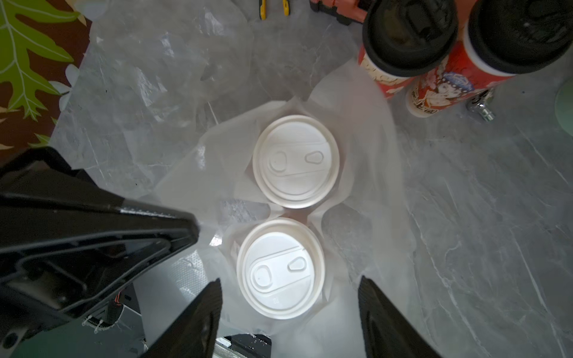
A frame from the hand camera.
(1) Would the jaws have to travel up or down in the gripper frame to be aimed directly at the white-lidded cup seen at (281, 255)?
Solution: Down
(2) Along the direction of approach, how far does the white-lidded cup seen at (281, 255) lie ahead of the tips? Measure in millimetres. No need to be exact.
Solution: Approx. 77 millimeters
